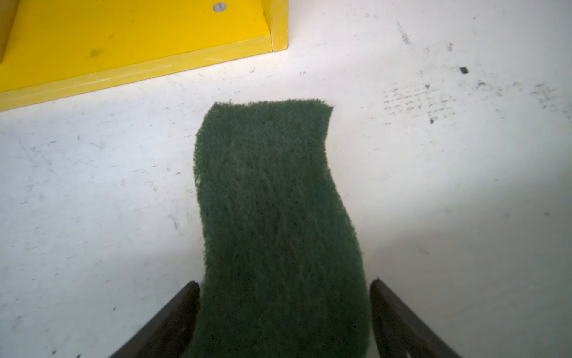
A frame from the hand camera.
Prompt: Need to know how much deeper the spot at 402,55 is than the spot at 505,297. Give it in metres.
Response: Approx. 0.047 meters

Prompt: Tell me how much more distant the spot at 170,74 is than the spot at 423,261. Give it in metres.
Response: Approx. 0.039 meters

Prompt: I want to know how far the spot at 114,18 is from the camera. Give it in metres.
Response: Approx. 0.143 meters

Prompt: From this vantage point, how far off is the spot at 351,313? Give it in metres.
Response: Approx. 0.090 meters

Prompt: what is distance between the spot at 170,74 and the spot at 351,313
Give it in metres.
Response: Approx. 0.174 meters

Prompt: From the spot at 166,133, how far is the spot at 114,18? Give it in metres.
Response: Approx. 0.094 meters

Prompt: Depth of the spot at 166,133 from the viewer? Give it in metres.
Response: Approx. 0.127 meters

